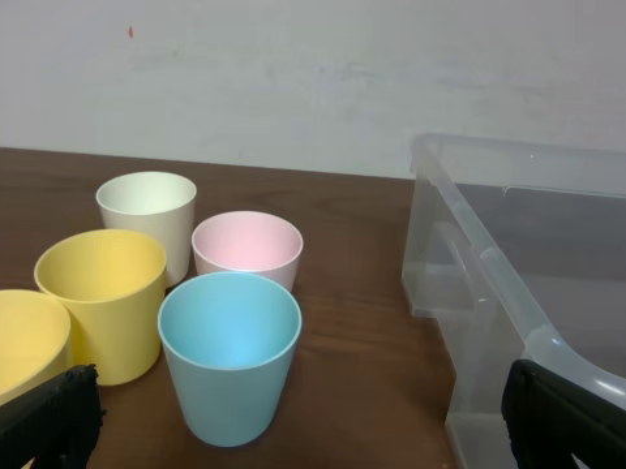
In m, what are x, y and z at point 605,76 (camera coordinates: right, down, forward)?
(0.370, -0.200, 0.547)

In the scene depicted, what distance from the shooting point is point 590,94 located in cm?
55.8

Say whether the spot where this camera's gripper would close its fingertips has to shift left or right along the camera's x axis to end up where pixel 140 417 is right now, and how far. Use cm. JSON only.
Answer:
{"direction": "left", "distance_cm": 10.3}

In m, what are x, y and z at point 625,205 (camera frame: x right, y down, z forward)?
(0.284, -0.027, 0.394)

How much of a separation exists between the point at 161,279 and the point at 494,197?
292 millimetres

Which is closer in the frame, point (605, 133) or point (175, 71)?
point (175, 71)

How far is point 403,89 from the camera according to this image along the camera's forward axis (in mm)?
546

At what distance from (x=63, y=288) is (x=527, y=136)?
57.7cm

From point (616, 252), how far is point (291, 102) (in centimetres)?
39.7

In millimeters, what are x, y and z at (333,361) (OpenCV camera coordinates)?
(15, 95, 317)

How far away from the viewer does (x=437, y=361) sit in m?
0.329

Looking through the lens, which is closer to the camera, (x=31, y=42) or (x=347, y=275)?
(x=347, y=275)

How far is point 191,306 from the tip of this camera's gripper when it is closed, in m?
0.176

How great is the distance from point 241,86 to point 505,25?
32.7cm

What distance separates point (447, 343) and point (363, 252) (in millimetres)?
139

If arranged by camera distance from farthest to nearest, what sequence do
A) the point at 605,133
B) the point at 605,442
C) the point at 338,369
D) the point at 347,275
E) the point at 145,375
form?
1. the point at 605,133
2. the point at 347,275
3. the point at 338,369
4. the point at 145,375
5. the point at 605,442

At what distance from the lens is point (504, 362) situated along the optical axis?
22.4cm

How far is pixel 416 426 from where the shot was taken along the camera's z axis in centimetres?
27.8

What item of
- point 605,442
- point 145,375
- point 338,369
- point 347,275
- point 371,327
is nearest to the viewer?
point 605,442

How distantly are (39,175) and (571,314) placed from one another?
61.0 cm

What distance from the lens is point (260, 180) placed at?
1.864ft

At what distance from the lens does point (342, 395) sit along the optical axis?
0.293 metres

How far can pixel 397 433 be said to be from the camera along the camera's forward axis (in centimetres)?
27.2

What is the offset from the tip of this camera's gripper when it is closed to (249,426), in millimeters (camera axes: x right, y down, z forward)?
(-32, 78, 149)

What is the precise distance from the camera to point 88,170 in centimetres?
54.1

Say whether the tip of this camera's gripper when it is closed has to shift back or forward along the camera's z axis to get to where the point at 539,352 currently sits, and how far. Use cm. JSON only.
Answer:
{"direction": "forward", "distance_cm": 7.5}

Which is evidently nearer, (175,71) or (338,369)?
(338,369)
